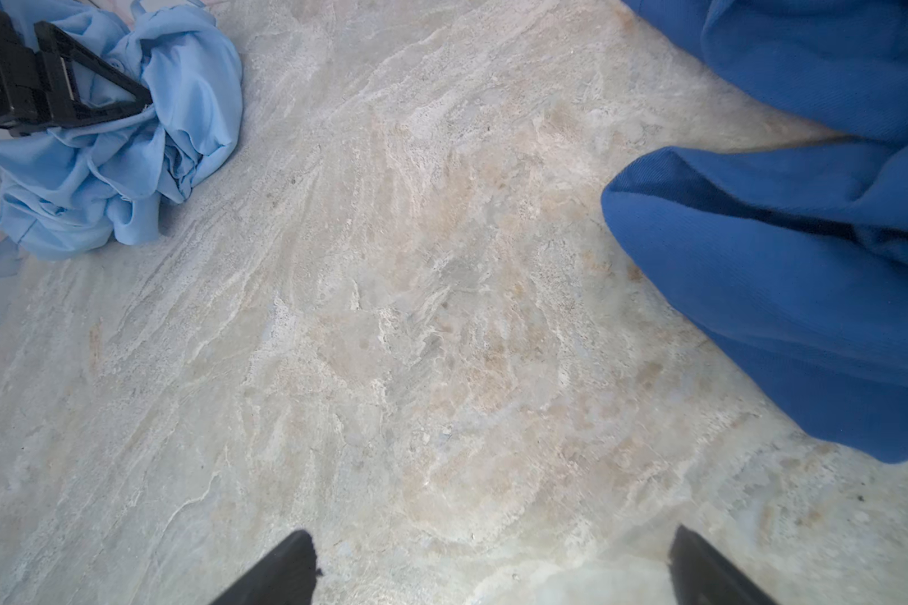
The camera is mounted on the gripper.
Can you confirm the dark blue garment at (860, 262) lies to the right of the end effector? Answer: Yes.
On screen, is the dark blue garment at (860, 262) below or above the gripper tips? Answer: Above.
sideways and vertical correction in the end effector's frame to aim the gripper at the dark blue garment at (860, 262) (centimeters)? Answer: 16.7 to the right / 3.8 up
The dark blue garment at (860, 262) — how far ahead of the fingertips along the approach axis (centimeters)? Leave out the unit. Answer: 10.4
